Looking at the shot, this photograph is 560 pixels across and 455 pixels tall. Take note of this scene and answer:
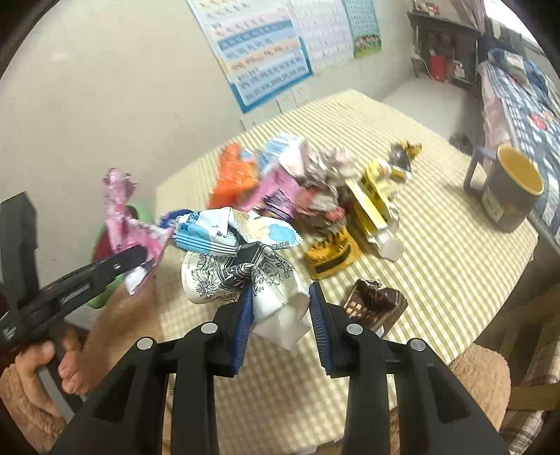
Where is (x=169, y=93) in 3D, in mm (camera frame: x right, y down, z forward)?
(-311, -399, 443)

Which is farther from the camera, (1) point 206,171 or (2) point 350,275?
(1) point 206,171

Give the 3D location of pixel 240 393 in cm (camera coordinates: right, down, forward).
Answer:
(-4.2, 16.6, 18.0)

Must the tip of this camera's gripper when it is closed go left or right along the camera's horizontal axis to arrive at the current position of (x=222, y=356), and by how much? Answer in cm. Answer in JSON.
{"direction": "left", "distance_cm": 2.2}

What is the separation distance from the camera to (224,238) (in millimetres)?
121

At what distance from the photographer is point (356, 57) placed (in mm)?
817

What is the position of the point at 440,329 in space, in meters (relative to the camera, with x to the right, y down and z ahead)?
(0.159, 0.093, 0.155)

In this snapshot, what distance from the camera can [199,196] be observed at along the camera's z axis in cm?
36.7

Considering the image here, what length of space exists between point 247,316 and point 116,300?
0.944 feet

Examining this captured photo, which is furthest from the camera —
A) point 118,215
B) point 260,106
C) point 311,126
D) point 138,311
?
point 260,106

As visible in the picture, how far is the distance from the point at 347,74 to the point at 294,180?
102.0cm

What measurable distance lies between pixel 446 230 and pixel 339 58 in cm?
102.9

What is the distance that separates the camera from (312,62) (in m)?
0.684

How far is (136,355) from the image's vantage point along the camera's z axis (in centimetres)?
5.6

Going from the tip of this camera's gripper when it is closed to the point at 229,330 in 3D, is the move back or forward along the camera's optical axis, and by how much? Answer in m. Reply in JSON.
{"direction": "back", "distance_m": 0.050}

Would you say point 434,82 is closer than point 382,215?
No

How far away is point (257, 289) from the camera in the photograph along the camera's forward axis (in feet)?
0.356

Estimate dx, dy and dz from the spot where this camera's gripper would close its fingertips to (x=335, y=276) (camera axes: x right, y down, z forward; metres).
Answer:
(0.058, 0.007, 0.094)

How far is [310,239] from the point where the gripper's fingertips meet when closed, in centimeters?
13.5

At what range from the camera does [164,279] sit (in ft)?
0.927

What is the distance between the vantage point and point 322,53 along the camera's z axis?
68.5cm

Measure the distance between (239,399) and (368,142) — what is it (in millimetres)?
412

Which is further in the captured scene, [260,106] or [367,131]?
[260,106]

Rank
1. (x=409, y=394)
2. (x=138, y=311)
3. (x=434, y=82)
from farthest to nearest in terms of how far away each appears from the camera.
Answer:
(x=434, y=82)
(x=138, y=311)
(x=409, y=394)

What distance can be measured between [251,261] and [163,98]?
1.958 ft

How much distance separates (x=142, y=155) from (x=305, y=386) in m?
0.646

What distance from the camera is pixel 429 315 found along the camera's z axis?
0.549 feet
